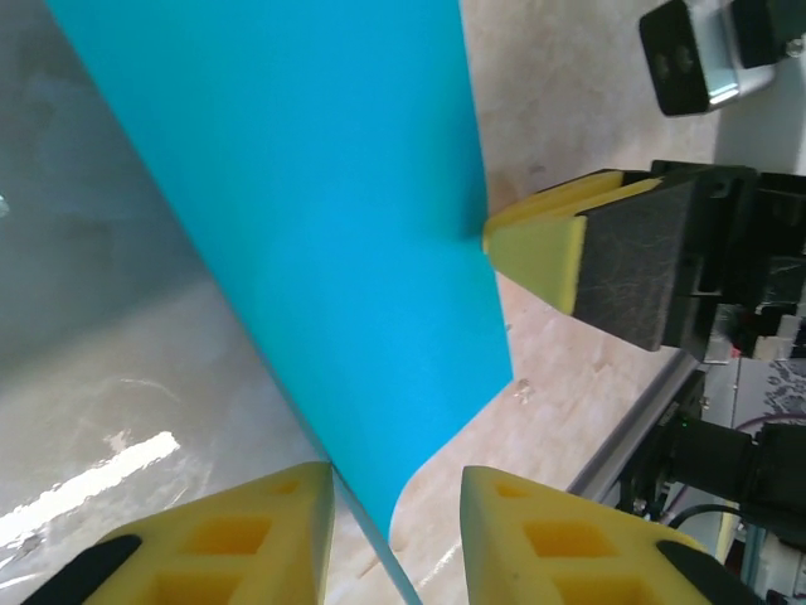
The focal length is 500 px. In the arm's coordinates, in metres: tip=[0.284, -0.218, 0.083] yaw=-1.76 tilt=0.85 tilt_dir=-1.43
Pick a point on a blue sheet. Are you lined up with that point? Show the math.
Blue sheet: at (304, 131)
Going straight down, the gripper lands at: (216, 390)
Offset right in the image ≈ 0.031 m
Offset up in the image ≈ 0.073 m
Image right, in the arm's axes = (cos(yaw), sin(yaw)) = (cos(-1.76), sin(-1.76)) = (-0.188, -0.982)
Image up, in the arm's axes = (-sin(yaw), cos(yaw)) = (0.982, -0.188)
Move = offset right × image right + offset up × image up = 0.031 × (-0.188, -0.982) + 0.073 × (0.982, -0.188) = (0.066, -0.044) m
New position = tip + move = (0.284, -0.218) + (0.066, -0.044) = (0.350, -0.262) m
Distance to move = √(0.066² + (-0.044)²) = 0.079 m
Lined up (within 0.02 m)? 0.079 ≥ 0.02, so no
